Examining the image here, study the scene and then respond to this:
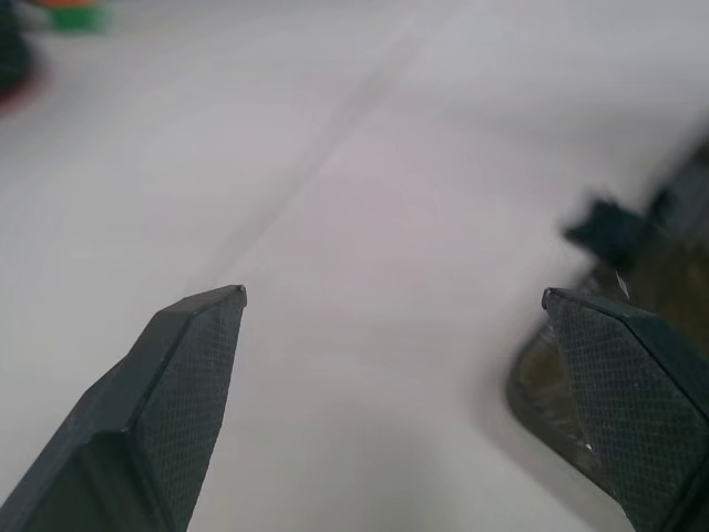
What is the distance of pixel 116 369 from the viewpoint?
63 millimetres

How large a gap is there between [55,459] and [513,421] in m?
0.14

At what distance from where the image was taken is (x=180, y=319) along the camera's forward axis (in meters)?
0.07

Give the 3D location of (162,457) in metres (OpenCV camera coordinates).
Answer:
(-0.027, 0.027, 0.061)

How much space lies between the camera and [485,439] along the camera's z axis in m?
0.15

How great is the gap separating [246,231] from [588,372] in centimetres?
17.5

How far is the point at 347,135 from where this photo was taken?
28.1 cm

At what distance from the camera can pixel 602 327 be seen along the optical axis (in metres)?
0.08

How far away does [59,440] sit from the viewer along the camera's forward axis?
5.5 centimetres

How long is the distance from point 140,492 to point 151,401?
0.040 feet

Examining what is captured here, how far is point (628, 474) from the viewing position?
0.07 m

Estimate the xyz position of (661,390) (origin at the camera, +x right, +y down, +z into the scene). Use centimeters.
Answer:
(4.5, 1.8, 6.3)

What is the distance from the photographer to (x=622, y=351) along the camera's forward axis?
0.07 meters

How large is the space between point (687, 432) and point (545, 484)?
0.09 meters

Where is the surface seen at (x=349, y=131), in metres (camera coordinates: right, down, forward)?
(-0.003, -0.089, 0.284)

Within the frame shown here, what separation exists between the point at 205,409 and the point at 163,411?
0.051ft

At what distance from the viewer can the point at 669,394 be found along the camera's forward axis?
0.203ft
